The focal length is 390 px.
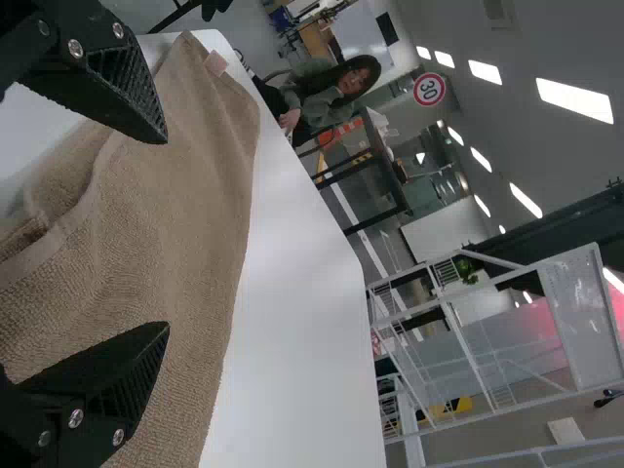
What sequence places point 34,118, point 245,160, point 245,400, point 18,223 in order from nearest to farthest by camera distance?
1. point 18,223
2. point 34,118
3. point 245,400
4. point 245,160

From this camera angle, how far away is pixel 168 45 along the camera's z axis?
1.565 feet

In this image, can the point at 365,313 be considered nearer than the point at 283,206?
No

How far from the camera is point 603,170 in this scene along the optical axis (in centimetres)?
376.5

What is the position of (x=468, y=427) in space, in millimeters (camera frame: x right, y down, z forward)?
(830, 1072, 2079)

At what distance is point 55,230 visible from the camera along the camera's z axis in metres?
0.20

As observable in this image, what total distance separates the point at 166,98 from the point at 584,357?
1.75 meters

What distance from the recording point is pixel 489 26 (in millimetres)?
4304

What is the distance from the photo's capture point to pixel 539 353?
2083mm

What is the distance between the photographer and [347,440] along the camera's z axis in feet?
1.47

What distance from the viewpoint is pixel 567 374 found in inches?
81.02

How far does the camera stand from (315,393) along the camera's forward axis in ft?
1.40

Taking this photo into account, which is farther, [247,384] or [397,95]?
[397,95]

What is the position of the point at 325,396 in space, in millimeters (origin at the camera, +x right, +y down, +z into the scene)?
(10, 192, 444)

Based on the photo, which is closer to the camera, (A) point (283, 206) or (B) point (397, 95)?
(A) point (283, 206)

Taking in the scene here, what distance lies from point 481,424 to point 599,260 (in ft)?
4.03

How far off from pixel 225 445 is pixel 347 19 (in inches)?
230.54

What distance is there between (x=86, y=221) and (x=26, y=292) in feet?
0.19

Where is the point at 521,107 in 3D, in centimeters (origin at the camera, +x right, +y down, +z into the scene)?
(240.8, -146.4, 448.4)

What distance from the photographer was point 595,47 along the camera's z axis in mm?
3226

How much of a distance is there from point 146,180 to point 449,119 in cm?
609.1

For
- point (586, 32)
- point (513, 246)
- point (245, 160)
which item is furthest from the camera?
point (586, 32)

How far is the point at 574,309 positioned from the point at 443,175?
4.86m
